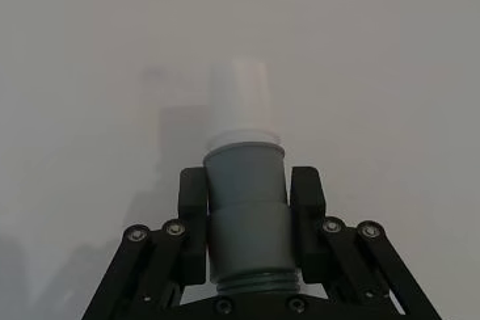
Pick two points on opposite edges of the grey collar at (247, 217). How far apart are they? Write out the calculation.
True size ≈ 2.4 cm
Endpoints: (210, 221), (289, 213)
Size in pixels = √((289 - 210)² + (221 - 213)²) = 79 px
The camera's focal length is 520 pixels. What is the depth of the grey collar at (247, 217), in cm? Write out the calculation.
Depth = focal length · true size / size in pixels = 520 · 2.4 / 79 = 15.8 cm
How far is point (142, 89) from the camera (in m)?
0.223
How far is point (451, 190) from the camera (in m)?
0.193
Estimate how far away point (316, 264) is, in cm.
14.8
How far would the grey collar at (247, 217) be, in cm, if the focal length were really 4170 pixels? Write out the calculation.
Depth = focal length · true size / size in pixels = 4170 · 2.4 / 79 = 126.7 cm
